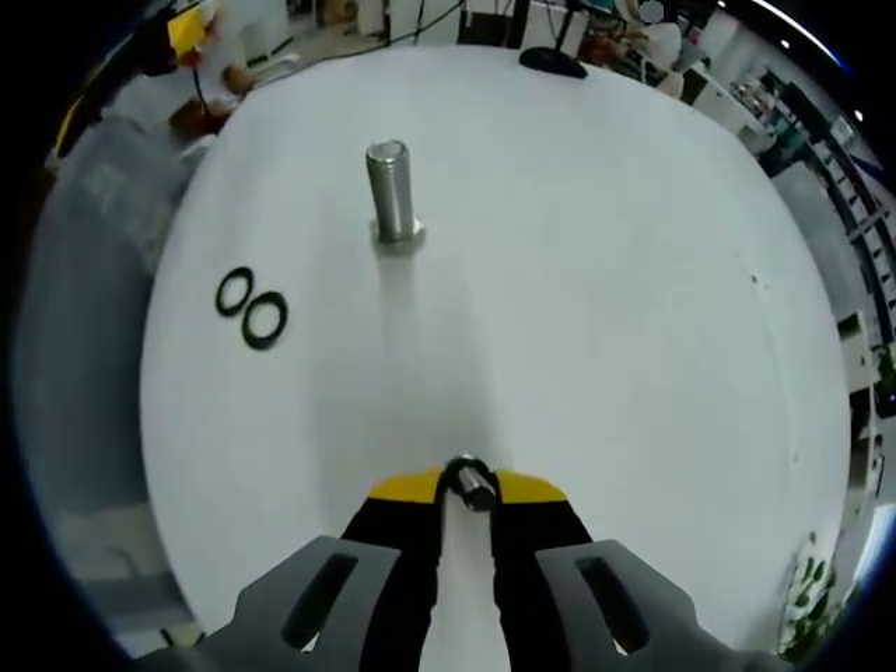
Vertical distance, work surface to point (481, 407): 0 mm
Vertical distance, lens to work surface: 144 mm
